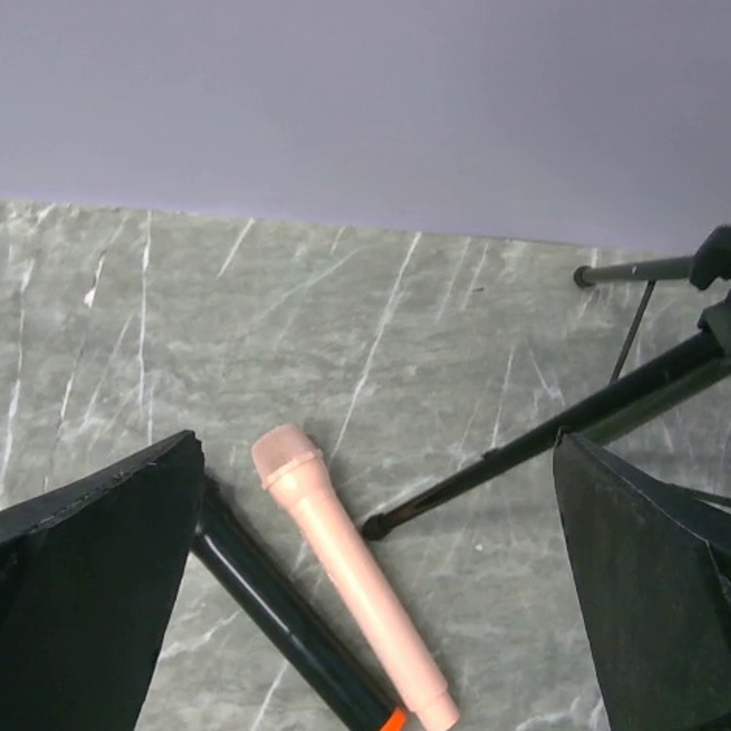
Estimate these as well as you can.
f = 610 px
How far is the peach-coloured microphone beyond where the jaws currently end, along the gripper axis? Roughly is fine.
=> 140mm.
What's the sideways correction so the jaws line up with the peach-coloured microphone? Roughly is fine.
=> 73mm left.
